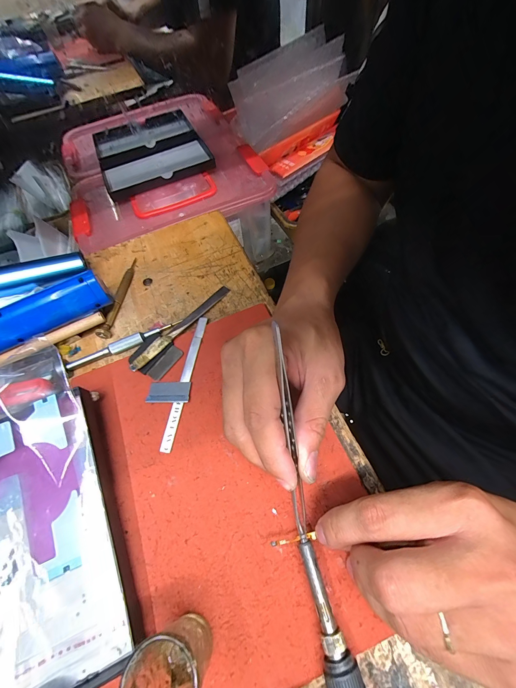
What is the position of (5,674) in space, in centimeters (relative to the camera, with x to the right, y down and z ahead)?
(-14.0, 18.2, 15.7)

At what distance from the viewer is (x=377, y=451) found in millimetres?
353

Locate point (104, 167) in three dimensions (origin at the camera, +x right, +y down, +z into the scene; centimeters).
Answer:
(-25.6, -29.2, 47.0)

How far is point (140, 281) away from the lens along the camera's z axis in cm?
31.9

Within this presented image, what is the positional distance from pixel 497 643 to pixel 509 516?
0.050 meters

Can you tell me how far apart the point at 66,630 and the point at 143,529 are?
6.0 cm

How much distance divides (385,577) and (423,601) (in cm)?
1.5

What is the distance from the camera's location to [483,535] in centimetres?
12.6

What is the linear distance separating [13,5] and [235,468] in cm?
34.7

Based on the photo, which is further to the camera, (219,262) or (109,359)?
(219,262)

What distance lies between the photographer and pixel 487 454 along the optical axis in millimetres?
315

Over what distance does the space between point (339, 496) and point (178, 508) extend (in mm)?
114

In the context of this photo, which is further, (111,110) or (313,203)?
(111,110)

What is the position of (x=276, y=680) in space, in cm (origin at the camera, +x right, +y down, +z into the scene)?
(1.0, 18.7, 15.8)

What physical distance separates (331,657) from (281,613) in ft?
0.106

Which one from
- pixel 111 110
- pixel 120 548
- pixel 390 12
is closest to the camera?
pixel 120 548

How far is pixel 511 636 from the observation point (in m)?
0.112

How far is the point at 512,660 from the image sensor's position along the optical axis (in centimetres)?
11.2

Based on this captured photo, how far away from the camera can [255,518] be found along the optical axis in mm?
197

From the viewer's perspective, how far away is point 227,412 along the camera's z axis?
0.172 meters

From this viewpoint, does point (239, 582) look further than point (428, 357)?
No

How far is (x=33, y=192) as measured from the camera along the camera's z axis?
50.5 cm

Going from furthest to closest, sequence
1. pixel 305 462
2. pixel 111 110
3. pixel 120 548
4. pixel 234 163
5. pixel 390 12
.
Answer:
pixel 111 110
pixel 234 163
pixel 390 12
pixel 120 548
pixel 305 462
